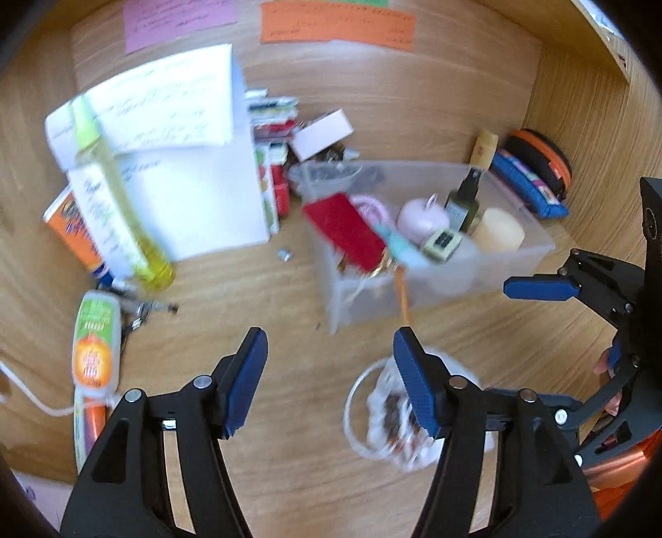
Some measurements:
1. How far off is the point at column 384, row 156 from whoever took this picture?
~38.8 centimeters
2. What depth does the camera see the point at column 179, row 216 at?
~22.7 centimeters
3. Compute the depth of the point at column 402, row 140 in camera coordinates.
~37.3 centimeters
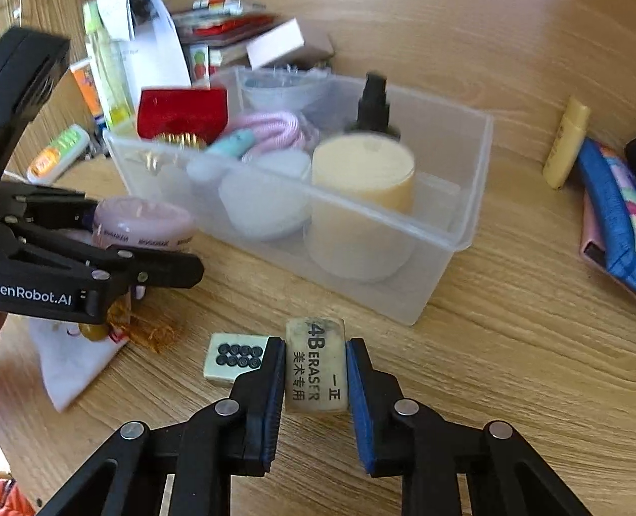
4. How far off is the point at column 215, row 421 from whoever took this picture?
~6.8 centimeters
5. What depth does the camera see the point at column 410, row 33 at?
~26.8 centimeters
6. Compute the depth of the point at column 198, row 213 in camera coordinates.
~20.5 centimeters
